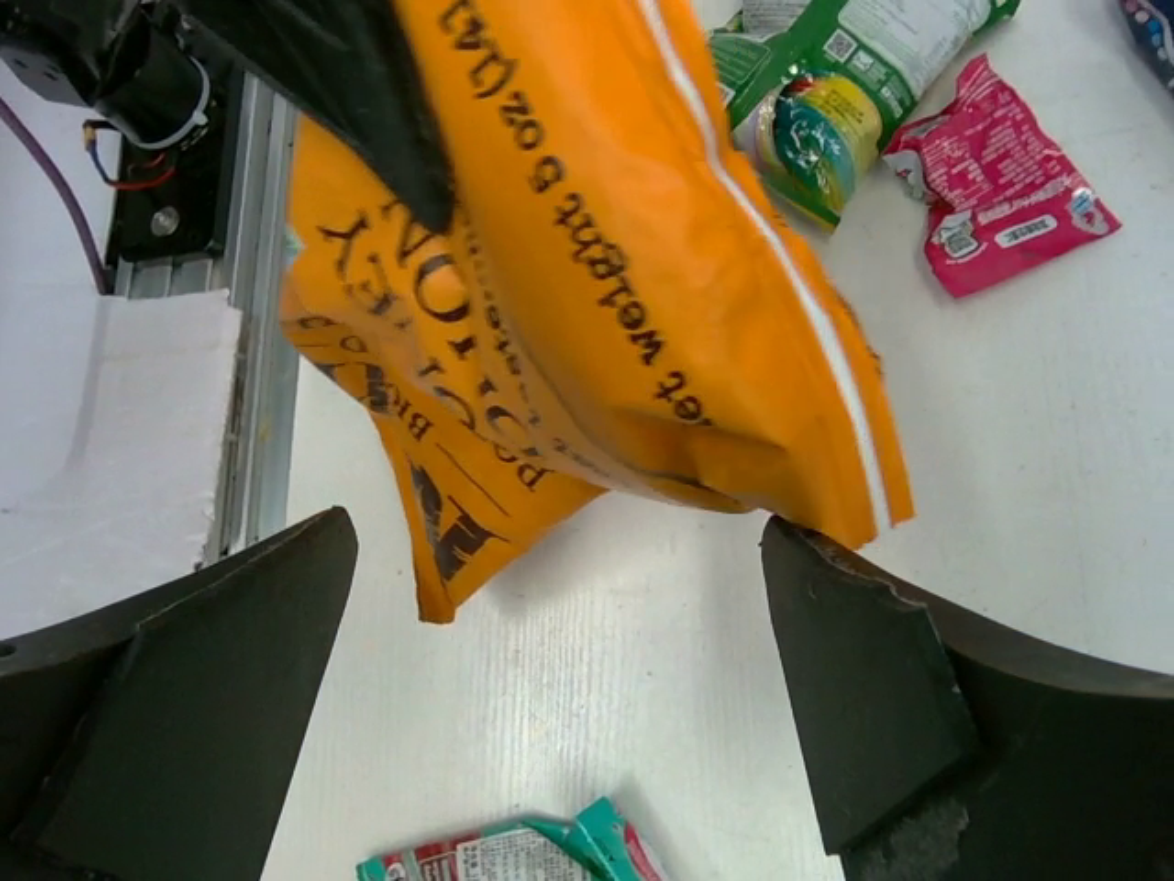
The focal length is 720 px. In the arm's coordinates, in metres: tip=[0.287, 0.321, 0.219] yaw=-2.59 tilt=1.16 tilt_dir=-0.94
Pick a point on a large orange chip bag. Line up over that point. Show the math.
Large orange chip bag: pixel (617, 322)
Where the gripper would land: (647, 596)
Error right in the picture ≈ 0.018 m (measured in the arm's xy plane; from this camera angle, the point appears left of the landing spot)
Error up in the picture ≈ 0.029 m
Picture right, in the arm's axes = (cos(yaw), sin(yaw)) = (cos(-2.59), sin(-2.59)) = (-0.852, -0.524)
Picture up, in the arm's axes = (-sin(yaw), cos(yaw)) = (0.524, -0.852)
Move = error right × picture right + error up × picture up = 0.018 × (-0.852, -0.524) + 0.029 × (0.524, -0.852) = (0.000, -0.034) m
Target = tip + move = (0.287, 0.321) + (0.000, -0.034) = (0.287, 0.287) m
Distance to move = √(0.000² + (-0.034)²) = 0.034 m
Already lined up (within 0.02 m)? 0.034 ≥ 0.02, so no
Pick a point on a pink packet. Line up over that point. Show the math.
Pink packet: pixel (1013, 206)
Where the gripper would land: (647, 596)
Error right in the picture ≈ 0.176 m
Error up in the picture ≈ 0.177 m
Picture right, in the arm's axes = (cos(yaw), sin(yaw)) = (cos(-2.59), sin(-2.59)) = (-0.852, -0.524)
Picture up, in the arm's axes = (-sin(yaw), cos(yaw)) = (0.524, -0.852)
Move = error right × picture right + error up × picture up = 0.176 × (-0.852, -0.524) + 0.177 × (0.524, -0.852) = (-0.057, -0.243) m
Target = tip + move = (0.287, 0.321) + (-0.057, -0.243) = (0.230, 0.078) m
Distance to move = √((-0.057)² + (-0.243)²) = 0.250 m
Already lined up (within 0.02 m)? 0.250 ≥ 0.02, so no
